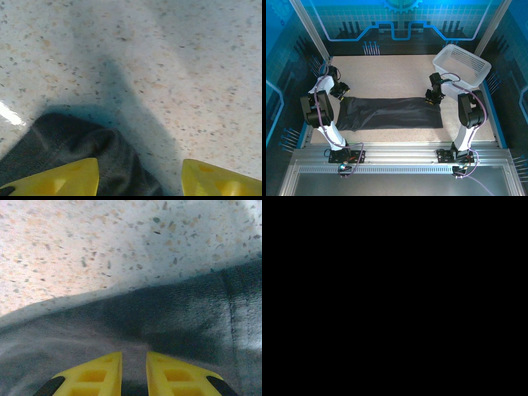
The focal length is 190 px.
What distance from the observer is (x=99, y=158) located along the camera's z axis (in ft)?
0.36

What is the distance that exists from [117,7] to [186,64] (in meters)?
0.06

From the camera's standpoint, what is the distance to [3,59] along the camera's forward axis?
11.1 cm

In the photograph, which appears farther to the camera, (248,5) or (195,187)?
(248,5)

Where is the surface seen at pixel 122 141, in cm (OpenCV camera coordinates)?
(-0.5, 2.7, 11.9)

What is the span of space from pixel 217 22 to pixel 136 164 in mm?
106

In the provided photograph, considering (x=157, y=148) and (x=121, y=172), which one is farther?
(x=157, y=148)

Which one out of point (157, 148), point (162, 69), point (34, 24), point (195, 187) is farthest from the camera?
point (157, 148)

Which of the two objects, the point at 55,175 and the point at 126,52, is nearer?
the point at 55,175

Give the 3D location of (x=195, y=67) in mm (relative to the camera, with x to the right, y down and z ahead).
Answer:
(45, -22, 132)

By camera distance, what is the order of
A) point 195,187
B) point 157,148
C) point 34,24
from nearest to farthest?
1. point 195,187
2. point 34,24
3. point 157,148

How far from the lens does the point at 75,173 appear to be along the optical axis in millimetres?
74

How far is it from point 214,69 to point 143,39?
2.21 inches

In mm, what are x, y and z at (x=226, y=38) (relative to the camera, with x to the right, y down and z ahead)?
(66, -41, 128)

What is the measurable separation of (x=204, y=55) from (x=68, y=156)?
0.359ft

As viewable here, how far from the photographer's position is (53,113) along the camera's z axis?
0.13 meters

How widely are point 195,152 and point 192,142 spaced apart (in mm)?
11

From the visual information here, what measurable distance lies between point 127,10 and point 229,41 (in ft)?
0.24

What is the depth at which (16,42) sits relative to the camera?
0.359 ft

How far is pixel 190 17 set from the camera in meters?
0.12

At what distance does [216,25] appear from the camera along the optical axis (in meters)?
0.12

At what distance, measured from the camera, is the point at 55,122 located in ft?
0.39

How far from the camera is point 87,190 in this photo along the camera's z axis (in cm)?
8.1
